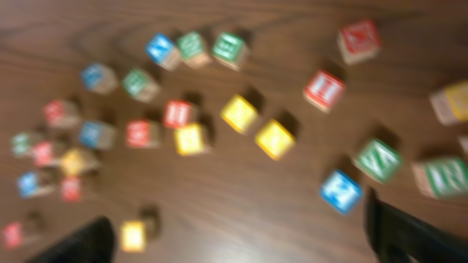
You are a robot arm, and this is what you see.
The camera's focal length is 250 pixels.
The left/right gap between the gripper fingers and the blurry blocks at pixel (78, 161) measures 218 mm to the left.
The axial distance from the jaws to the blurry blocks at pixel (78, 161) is 233 mm.
